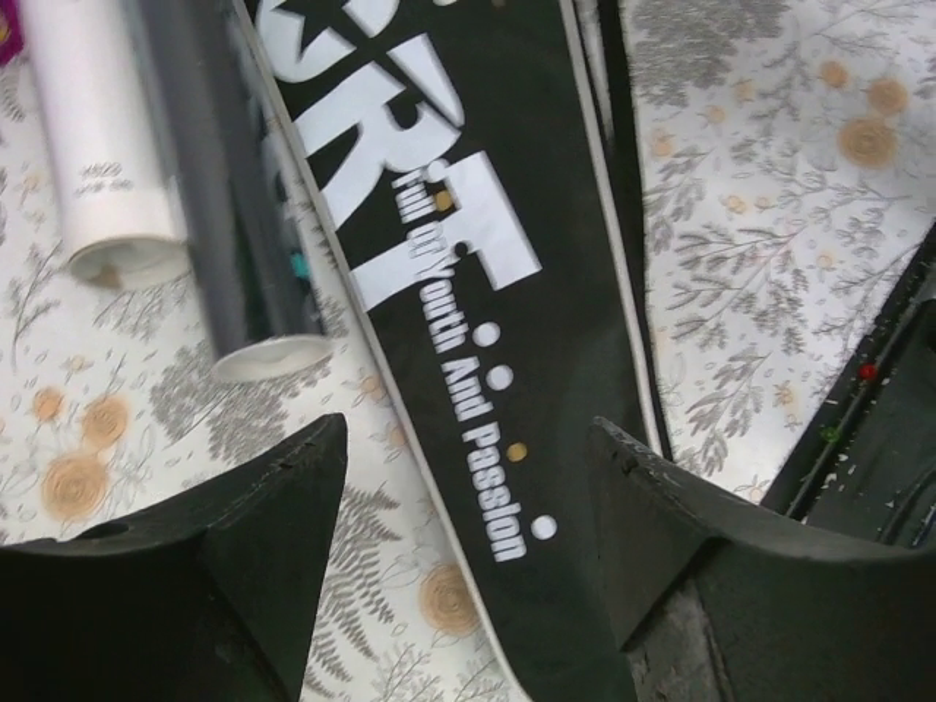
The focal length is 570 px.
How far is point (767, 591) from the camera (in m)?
0.06
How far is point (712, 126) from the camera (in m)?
0.39
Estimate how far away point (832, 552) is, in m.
0.07
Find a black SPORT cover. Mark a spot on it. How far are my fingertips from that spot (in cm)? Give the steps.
Where the fingertips would meet: pixel (462, 430), depth ≈ 14.9 cm
Black SPORT cover: pixel (446, 135), depth ≈ 33.5 cm
Ahead = object depth − fingertip depth = 33.5 − 14.9 = 18.6 cm
Right of the fingertips ≈ -1.2 cm
Down from the fingertips ≈ -15.0 cm
Straight-line distance = √(ahead² + right² + down²) = √(18.6² + (-1.2)² + (-15.0)²) = 23.9 cm
